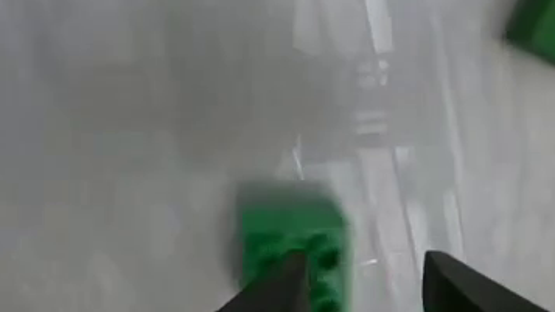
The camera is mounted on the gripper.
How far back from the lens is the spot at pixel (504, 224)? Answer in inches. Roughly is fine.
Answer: Approx. 7 in
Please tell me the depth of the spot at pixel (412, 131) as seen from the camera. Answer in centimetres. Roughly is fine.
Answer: Approx. 15 cm
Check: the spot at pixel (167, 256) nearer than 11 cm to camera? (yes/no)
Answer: No
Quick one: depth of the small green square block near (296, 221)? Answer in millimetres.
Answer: Approx. 143 mm
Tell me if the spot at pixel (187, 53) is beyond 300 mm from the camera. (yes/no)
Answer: No
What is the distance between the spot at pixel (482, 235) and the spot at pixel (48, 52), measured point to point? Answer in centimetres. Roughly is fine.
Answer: Approx. 14 cm
